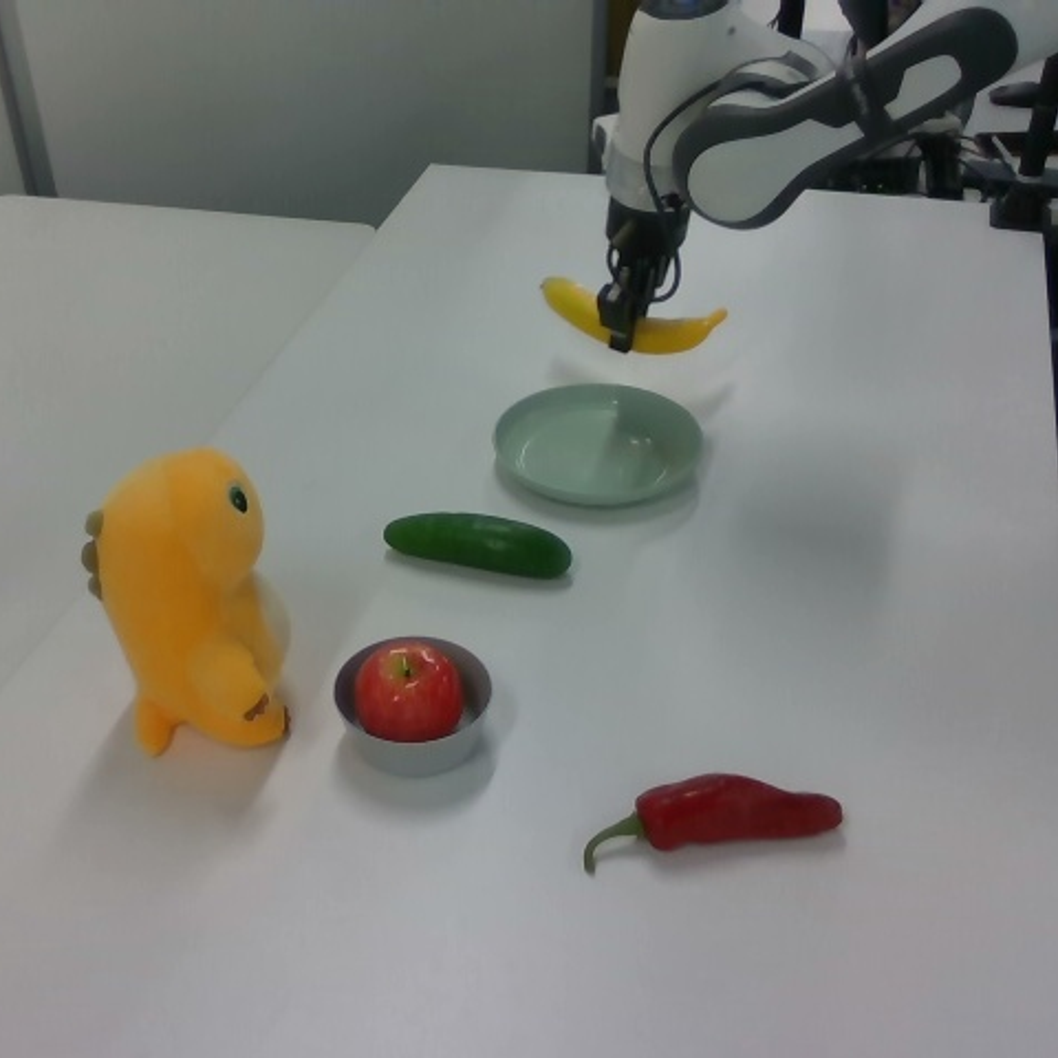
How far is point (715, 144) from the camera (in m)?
1.03
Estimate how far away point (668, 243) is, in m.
1.23
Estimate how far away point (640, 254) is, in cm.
123.3
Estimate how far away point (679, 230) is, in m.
1.22
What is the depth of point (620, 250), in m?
1.24
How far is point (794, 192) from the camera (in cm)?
103.2
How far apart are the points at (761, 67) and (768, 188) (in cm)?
11.7
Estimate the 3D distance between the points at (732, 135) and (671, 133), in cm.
11.7
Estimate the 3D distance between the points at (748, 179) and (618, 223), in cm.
20.9
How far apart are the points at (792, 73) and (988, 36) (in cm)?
17.5
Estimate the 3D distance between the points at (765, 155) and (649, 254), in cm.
22.4
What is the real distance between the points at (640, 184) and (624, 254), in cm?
8.3
